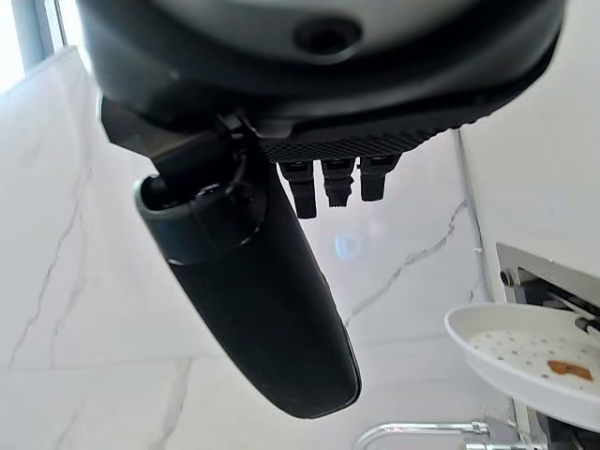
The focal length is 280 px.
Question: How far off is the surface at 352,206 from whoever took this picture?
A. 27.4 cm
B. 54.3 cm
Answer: B

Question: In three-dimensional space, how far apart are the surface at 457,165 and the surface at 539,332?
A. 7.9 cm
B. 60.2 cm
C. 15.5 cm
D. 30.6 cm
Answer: D

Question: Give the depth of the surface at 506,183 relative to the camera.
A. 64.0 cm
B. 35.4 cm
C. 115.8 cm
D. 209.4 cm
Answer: B

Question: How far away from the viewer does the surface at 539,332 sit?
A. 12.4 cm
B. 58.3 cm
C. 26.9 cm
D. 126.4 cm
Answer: C

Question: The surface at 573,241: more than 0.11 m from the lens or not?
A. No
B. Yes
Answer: B

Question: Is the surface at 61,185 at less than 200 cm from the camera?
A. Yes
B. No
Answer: A

